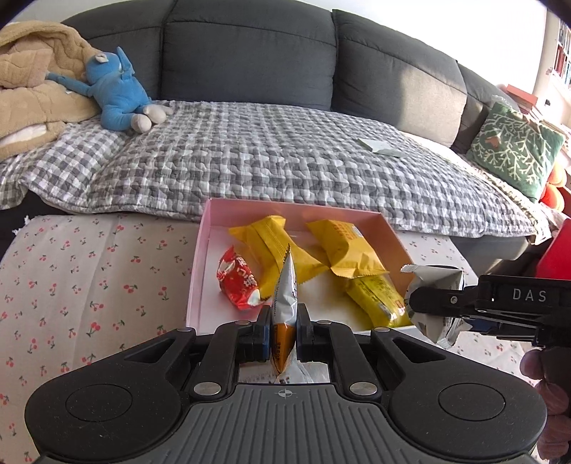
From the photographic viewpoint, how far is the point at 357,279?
0.962 ft

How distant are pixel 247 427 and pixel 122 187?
1.288ft

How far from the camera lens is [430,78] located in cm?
75.4

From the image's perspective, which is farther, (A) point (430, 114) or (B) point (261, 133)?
(A) point (430, 114)

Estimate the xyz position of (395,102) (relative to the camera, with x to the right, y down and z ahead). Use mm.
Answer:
(380, -499, 773)

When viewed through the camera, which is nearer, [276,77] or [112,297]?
[112,297]

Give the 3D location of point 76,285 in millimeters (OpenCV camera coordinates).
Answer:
(-248, 45, 240)

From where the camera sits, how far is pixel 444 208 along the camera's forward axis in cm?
44.8

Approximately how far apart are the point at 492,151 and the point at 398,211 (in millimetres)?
792

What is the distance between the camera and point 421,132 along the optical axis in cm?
84.3

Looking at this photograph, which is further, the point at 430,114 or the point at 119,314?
the point at 430,114

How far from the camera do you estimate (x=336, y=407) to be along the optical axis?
5.4 cm

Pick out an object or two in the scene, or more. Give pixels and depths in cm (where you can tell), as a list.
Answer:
- white packet (435,283)
- pink-lined white box (203,250)
- green cushion (514,150)
- checked blanket (268,157): 41.1 cm
- red candy packet (237,284): 26.0 cm
- blue plush toy (118,96): 47.0 cm

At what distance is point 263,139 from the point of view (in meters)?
0.478

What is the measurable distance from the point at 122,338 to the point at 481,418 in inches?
10.91

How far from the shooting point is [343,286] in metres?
0.314

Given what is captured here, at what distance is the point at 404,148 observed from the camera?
2.013 feet

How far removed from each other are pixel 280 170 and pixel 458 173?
0.512 meters
